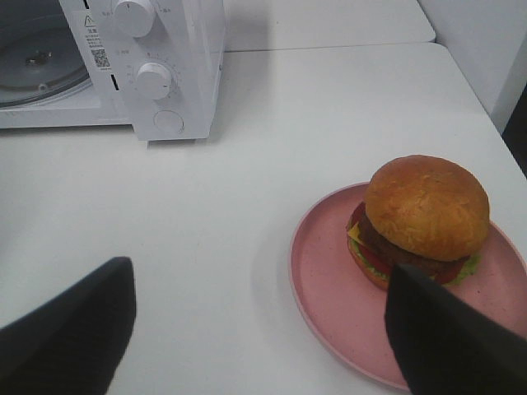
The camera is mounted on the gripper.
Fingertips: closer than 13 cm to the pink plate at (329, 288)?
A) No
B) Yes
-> A
